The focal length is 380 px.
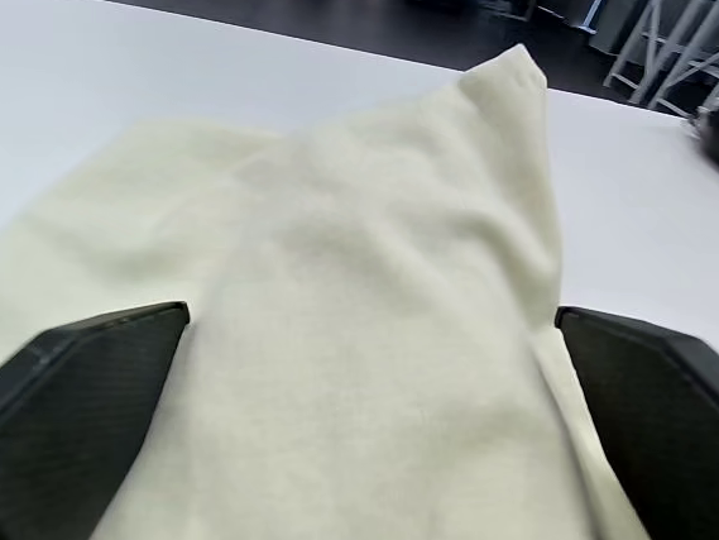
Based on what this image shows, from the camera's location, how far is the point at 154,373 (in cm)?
7.5

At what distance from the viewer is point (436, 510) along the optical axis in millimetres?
70

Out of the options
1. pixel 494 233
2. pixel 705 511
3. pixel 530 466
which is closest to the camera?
pixel 705 511

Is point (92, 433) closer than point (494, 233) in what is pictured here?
Yes

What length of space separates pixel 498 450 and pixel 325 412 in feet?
0.120

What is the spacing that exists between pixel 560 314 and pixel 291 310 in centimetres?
6.1

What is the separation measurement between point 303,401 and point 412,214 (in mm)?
60

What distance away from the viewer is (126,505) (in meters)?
0.071

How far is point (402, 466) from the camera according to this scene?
7.3 cm

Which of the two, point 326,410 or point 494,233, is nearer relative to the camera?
point 326,410

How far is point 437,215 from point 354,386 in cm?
5.7

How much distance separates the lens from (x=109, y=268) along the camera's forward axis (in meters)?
0.109

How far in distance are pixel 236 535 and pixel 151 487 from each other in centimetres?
1.9

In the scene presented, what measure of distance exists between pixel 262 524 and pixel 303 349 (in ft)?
0.112

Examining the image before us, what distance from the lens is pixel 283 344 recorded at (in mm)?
88

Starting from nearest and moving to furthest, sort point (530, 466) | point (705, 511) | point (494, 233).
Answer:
point (705, 511), point (530, 466), point (494, 233)

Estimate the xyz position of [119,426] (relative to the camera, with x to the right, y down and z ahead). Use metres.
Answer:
(-0.045, 0.029, 0.072)

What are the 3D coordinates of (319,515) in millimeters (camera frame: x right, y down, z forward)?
(-7, 45, 69)

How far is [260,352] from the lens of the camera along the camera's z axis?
0.087 m

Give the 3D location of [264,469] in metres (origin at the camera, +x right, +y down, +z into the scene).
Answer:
(-0.018, 0.038, 0.073)

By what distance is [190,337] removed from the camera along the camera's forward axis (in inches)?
3.55

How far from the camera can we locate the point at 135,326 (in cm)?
7.7

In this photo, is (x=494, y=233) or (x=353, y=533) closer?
(x=353, y=533)
